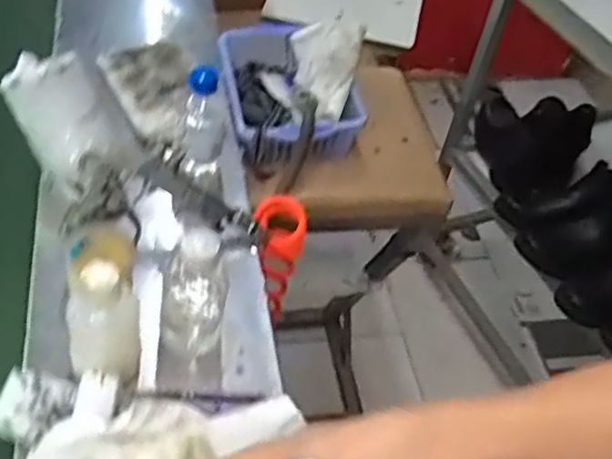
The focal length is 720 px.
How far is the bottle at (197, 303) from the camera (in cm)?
65.1
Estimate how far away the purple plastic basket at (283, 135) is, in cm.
97.3
